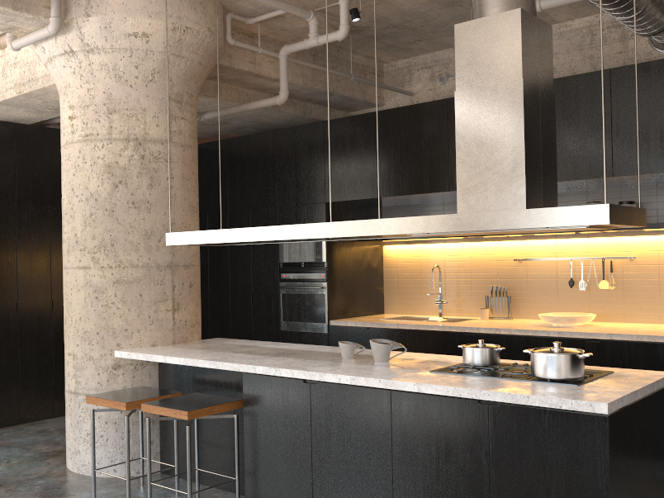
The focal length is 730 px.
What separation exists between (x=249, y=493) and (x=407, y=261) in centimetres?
421

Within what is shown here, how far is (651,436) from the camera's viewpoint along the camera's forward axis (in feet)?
11.5

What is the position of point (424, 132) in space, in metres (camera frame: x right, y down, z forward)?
(0.86, -1.08, 6.82)

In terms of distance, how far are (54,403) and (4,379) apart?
612mm

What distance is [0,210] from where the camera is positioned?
714 cm

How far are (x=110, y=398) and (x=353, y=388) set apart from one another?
179cm

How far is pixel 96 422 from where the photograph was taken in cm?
540

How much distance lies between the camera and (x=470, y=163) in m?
3.77

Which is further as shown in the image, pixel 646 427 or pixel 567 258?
pixel 567 258

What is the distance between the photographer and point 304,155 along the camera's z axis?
7.76 m

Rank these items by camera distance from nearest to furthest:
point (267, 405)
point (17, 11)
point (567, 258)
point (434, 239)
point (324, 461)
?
point (324, 461) → point (267, 405) → point (17, 11) → point (567, 258) → point (434, 239)

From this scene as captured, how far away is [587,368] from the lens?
4.00 m

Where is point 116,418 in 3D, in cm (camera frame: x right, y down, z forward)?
(-160, 125, 538)

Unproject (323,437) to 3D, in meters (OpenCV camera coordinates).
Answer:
(-0.05, 1.03, 4.02)

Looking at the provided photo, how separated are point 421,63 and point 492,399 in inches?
213

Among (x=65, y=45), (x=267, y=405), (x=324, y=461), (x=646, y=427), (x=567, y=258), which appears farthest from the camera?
(x=567, y=258)

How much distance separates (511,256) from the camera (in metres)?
7.37

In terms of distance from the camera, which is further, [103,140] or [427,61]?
[427,61]

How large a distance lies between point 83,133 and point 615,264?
15.5ft

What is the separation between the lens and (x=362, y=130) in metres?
7.28

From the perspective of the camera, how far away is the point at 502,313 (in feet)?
23.9

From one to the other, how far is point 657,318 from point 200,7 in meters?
4.67

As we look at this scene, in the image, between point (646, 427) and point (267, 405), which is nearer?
point (646, 427)
